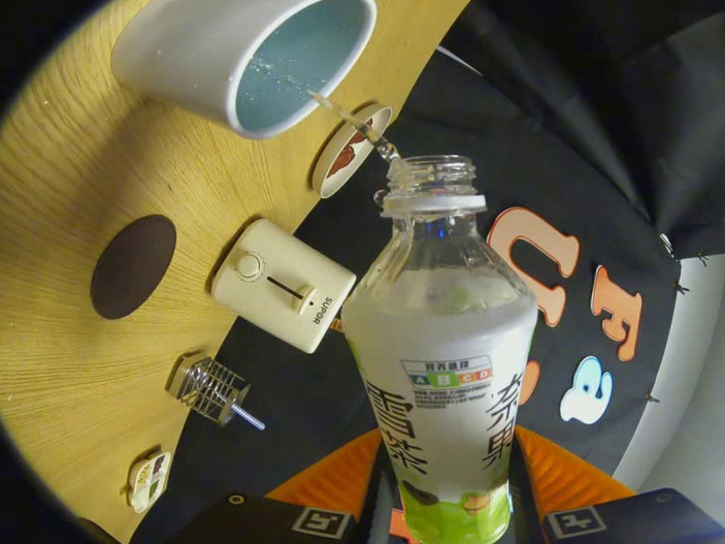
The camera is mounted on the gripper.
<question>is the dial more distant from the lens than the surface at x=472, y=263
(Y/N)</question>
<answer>Y</answer>
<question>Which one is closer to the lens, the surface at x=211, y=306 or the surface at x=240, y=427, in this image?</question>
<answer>the surface at x=211, y=306</answer>
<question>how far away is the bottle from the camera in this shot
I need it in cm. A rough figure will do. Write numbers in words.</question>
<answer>eight centimetres</answer>
